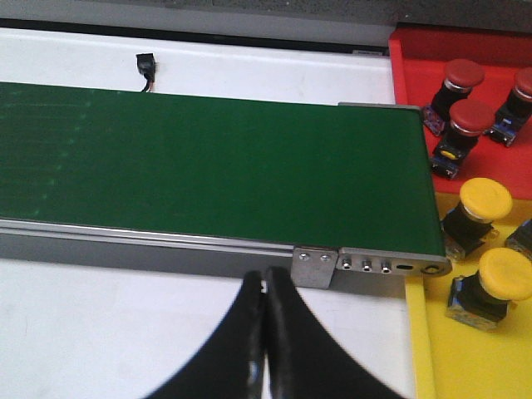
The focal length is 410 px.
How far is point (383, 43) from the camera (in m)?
0.532
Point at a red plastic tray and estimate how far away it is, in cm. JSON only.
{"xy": [420, 49], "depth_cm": 51.6}
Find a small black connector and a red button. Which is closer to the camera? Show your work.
Small black connector: at (146, 66), depth ≈ 50.0 cm
Red button: at (464, 72), depth ≈ 39.9 cm
Comparison: 39.9 < 50.0
Answer: red button
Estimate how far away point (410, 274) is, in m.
0.306
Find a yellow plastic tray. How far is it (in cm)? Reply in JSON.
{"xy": [466, 362], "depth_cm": 31.5}
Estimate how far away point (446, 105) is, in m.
0.423
